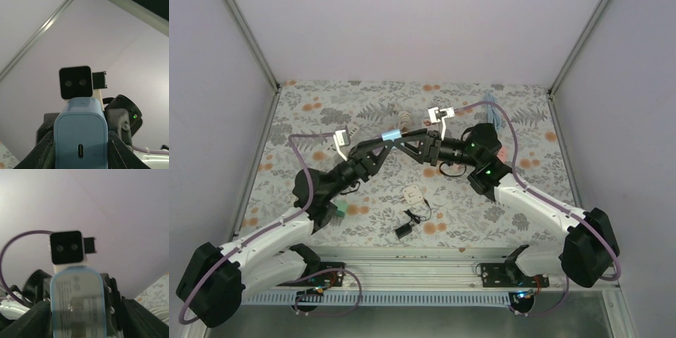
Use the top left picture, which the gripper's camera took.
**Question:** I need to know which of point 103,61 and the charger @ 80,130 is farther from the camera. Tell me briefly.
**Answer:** Of point 103,61 and the charger @ 80,130, the more distant from the viewpoint is point 103,61.

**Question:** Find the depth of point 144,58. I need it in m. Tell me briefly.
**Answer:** Point 144,58 appears at a camera distance of 0.785 m.

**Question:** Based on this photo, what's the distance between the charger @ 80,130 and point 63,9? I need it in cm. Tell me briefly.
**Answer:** The charger @ 80,130 and point 63,9 sit about 91.7 cm from each other.

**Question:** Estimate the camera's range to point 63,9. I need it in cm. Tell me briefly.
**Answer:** In this image, the depth of point 63,9 is roughly 86.7 cm.

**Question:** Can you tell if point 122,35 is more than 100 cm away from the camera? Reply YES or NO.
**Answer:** NO

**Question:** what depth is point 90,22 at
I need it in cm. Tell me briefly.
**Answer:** From where the picture was taken, point 90,22 is about 84.6 cm away.

